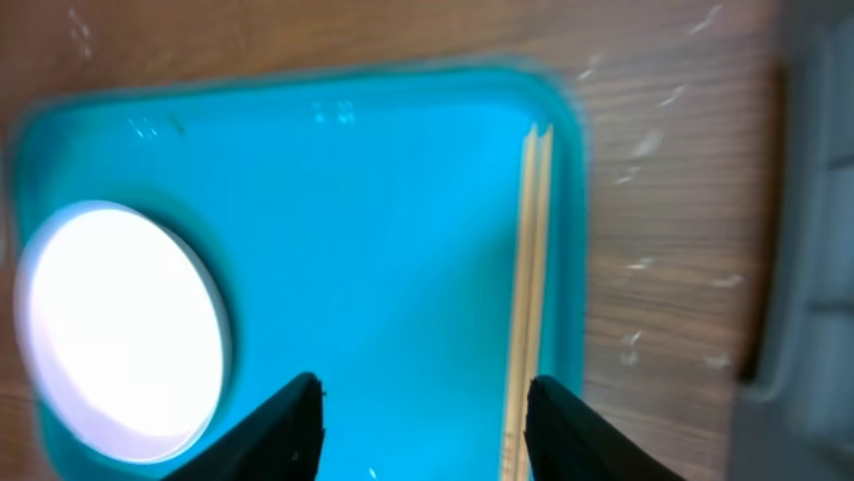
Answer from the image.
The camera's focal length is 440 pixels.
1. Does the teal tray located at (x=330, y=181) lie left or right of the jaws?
Left
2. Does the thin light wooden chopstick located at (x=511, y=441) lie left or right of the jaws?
Right
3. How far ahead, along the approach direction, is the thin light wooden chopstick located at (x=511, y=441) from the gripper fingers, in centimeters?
10.7 cm
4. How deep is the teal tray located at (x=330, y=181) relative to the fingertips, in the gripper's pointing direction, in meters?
0.189 m
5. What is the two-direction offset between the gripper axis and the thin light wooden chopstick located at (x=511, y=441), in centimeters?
Right: 5.0 cm / down: 13.8 cm
